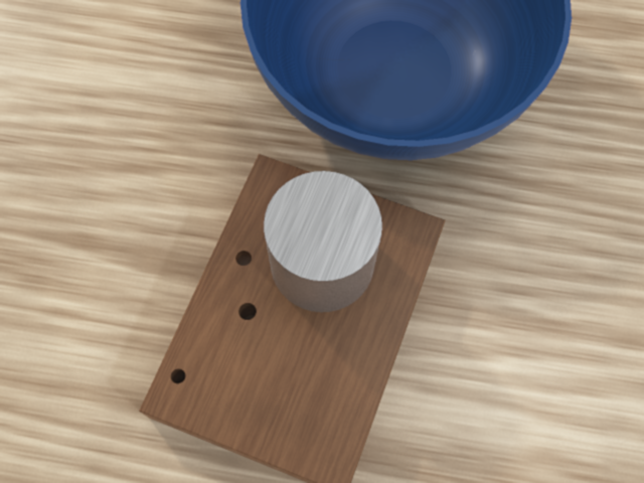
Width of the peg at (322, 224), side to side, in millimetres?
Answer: 50
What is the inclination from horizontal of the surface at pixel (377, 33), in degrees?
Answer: 0
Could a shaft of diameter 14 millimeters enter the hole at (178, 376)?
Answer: No
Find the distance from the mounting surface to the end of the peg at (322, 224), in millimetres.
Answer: 49
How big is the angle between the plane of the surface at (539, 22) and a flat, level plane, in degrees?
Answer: 70
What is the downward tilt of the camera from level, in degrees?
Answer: 70
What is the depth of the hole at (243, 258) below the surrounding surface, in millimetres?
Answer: 6
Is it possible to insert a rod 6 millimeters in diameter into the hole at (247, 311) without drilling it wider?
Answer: Yes
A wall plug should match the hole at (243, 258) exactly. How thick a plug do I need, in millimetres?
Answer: 8
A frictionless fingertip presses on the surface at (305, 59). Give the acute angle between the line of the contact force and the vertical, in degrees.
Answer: 39
